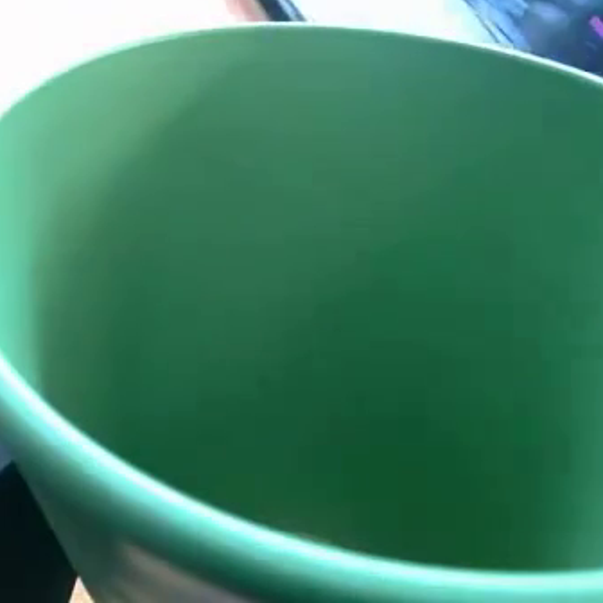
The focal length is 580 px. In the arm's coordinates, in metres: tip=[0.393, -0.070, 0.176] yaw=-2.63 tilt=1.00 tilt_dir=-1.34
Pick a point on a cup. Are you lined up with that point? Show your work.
Cup: pixel (363, 298)
Spot straight below the gripper: (285, 410)
Error right in the image: about 0.007 m
Error up in the image: about 0.016 m
Image right, in the arm's axes = (cos(yaw), sin(yaw)) = (cos(-2.63), sin(-2.63)) = (-0.872, -0.490)
Image up, in the arm's axes = (-sin(yaw), cos(yaw)) = (0.490, -0.872)
Move = error right * image right + error up * image up = 0.007 * (-0.872, -0.490) + 0.016 * (0.490, -0.872) = (0.002, -0.017) m
Goal = tip + move = (0.393, -0.070) + (0.002, -0.017) = (0.395, -0.087) m
Distance to move = sqrt(0.002^2 + (-0.017)^2) = 0.017 m
Lined up (within 0.02 m)? 0.017 < 0.02, so yes
